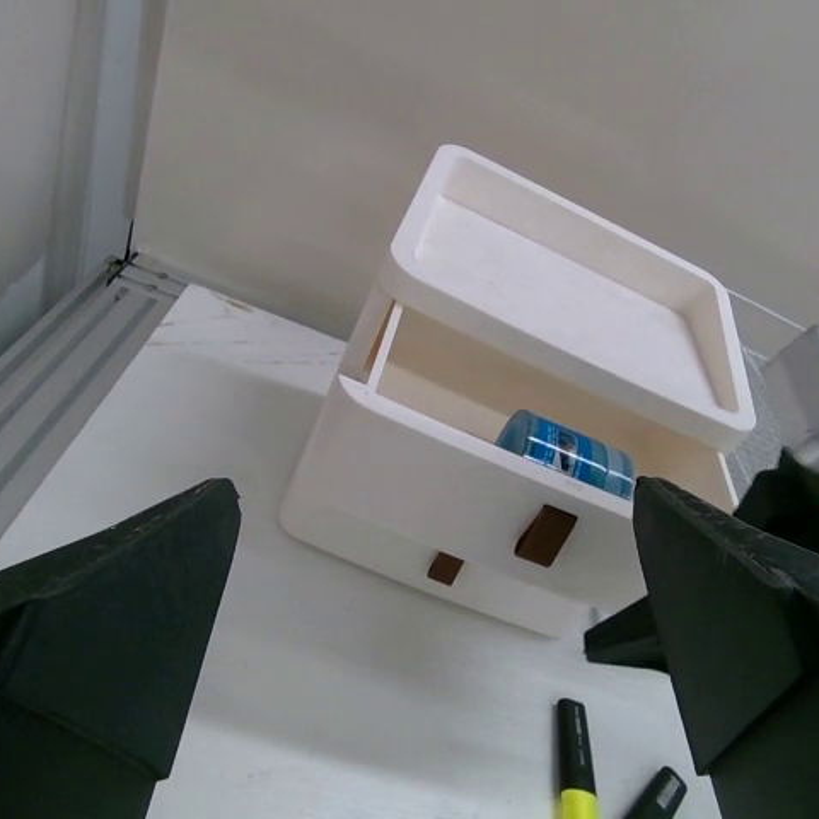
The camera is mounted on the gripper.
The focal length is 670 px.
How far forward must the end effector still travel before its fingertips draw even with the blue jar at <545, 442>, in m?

0.14 m

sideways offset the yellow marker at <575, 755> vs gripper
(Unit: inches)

right by 4 in

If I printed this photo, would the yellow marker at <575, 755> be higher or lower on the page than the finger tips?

lower

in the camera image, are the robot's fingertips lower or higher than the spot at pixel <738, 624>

higher

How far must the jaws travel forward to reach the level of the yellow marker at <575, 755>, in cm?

3 cm

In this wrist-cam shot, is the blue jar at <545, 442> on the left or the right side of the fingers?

right

